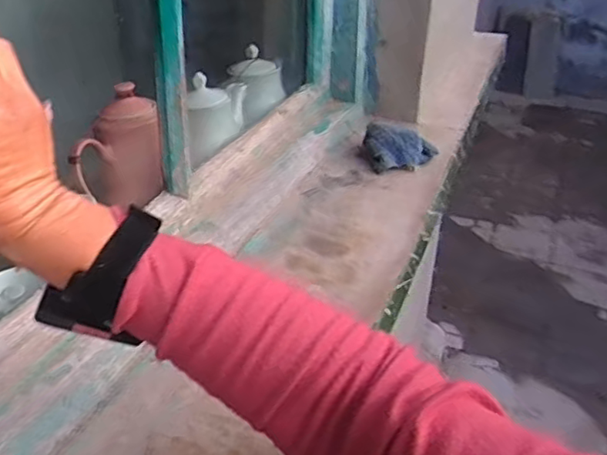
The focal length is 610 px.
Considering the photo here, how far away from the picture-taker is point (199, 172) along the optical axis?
698 mm

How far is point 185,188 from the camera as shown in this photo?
63.3cm

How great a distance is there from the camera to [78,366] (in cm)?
47.0

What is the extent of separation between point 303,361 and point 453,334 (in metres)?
2.053

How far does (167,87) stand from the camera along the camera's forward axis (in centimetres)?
57.7

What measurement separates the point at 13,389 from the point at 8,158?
0.221 m

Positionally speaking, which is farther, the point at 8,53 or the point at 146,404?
the point at 146,404

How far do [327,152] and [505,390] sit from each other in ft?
5.217

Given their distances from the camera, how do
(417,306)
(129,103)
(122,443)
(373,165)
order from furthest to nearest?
(417,306) > (373,165) > (129,103) > (122,443)

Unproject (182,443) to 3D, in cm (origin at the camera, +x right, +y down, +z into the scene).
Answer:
(-9.3, 16.5, 46.7)

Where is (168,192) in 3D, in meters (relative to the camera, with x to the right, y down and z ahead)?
(-0.144, -0.038, 0.634)

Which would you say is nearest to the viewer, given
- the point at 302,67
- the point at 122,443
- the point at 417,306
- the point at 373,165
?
the point at 122,443

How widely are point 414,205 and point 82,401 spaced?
0.479 m

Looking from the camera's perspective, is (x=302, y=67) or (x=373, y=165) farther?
(x=302, y=67)

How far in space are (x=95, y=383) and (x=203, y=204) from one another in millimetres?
252

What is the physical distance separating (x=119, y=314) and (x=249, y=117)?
0.618m

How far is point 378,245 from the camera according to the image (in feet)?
2.363

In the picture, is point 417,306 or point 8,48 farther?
point 417,306

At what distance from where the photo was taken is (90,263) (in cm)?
32.3

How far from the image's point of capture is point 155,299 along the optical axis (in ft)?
1.081

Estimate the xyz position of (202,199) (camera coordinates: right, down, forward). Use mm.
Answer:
(-115, -32, 683)

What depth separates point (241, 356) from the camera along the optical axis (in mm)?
337

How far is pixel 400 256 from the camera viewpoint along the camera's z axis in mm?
705
